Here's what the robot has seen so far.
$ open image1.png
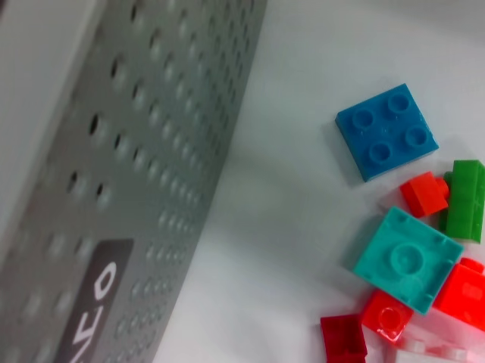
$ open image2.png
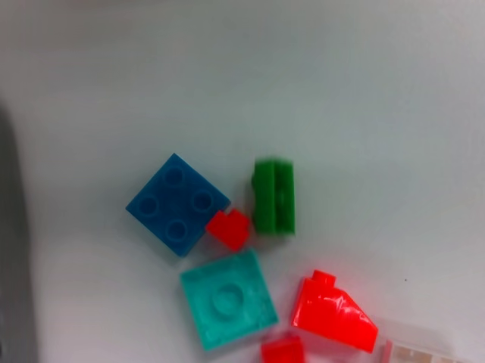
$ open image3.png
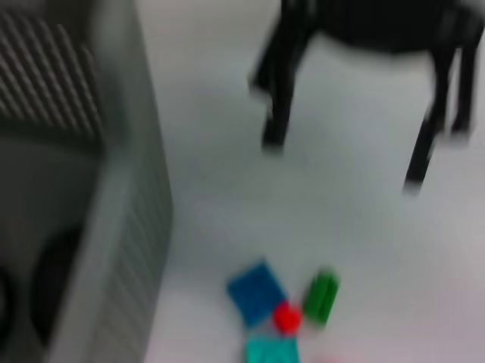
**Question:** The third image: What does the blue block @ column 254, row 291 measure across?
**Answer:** 1.3 inches.

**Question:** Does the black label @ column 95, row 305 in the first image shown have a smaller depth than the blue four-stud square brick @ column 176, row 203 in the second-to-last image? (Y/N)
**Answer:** Y.

